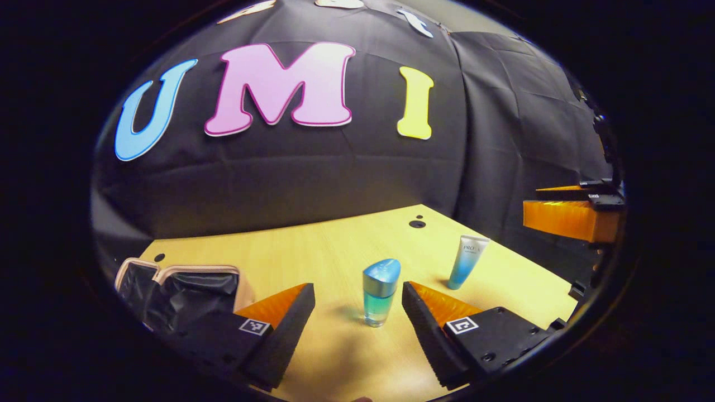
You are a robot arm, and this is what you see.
- The pale wooden desk seen at column 334, row 240 — depth in cm? Digits only.
= 47.5
- Kindly provide the distance between the point at column 470, row 227 and the white-to-blue squeeze tube seen at column 468, row 261. Answer in cm. Digits only.
= 62.3
- which is deeper the white-to-blue squeeze tube seen at column 468, row 261 or the point at column 418, row 202
= point at column 418, row 202
- What's nearer the camera in this picture, the point at column 443, row 152 or the point at column 441, row 211?
= point at column 443, row 152
- Let me know the depth of the point at column 503, row 221. Answer in cm. Digits only.
= 62.6
